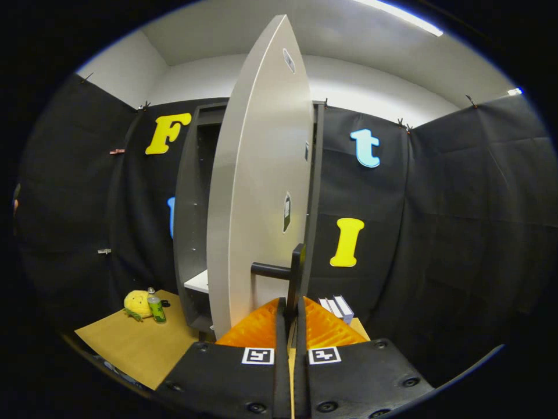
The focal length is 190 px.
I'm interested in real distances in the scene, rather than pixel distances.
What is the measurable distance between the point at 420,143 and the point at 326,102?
708mm

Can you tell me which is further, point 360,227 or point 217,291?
point 360,227

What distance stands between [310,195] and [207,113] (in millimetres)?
443

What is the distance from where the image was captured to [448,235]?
0.656m

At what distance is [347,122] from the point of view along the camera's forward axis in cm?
106.2

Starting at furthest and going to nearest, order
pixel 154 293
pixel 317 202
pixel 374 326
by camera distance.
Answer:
pixel 374 326 > pixel 154 293 > pixel 317 202

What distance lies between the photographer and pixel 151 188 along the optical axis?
0.946m

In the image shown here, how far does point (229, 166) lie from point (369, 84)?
1642 millimetres

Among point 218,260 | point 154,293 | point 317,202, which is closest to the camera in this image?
point 218,260

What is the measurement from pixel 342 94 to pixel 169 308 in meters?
1.869

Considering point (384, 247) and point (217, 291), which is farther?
point (384, 247)

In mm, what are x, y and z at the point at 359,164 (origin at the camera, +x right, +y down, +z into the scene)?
(479, -317, 1048)

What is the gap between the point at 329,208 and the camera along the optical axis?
1042 millimetres

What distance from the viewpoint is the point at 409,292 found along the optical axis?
821mm

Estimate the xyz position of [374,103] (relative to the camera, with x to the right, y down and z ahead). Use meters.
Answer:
(0.682, -0.908, 1.070)

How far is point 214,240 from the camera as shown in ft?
0.321

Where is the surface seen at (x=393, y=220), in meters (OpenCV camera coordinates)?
(0.707, 0.071, 1.032)

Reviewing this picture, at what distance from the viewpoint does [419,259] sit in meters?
0.825

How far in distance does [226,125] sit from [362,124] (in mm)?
1263

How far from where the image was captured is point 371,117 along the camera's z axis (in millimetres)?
1061

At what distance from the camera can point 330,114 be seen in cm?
107.0

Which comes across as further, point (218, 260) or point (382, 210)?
point (382, 210)

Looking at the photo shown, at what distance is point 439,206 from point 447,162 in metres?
0.293
